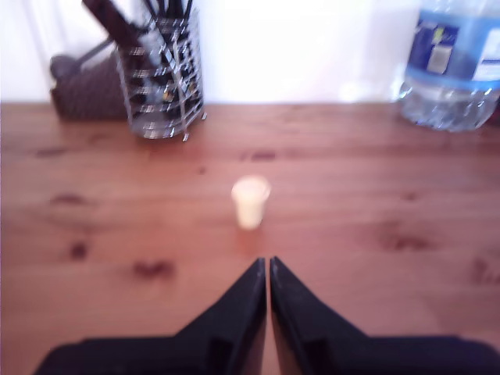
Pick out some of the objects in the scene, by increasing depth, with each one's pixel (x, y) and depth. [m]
1. small white cup: [250, 194], 0.332 m
2. metal wire utensil holder: [161, 80], 0.478 m
3. clear plastic water bottle: [451, 83], 0.537 m
4. black utensil: [61, 66], 0.539 m

